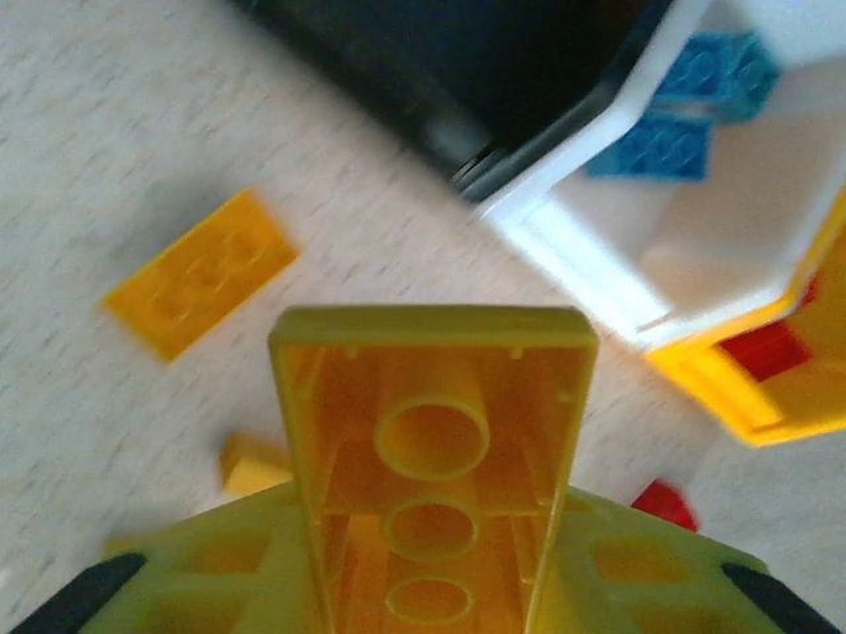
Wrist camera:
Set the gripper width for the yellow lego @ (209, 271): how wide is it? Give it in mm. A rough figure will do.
30
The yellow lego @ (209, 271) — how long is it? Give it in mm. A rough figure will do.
60
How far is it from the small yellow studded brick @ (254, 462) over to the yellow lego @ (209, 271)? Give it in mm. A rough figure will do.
72
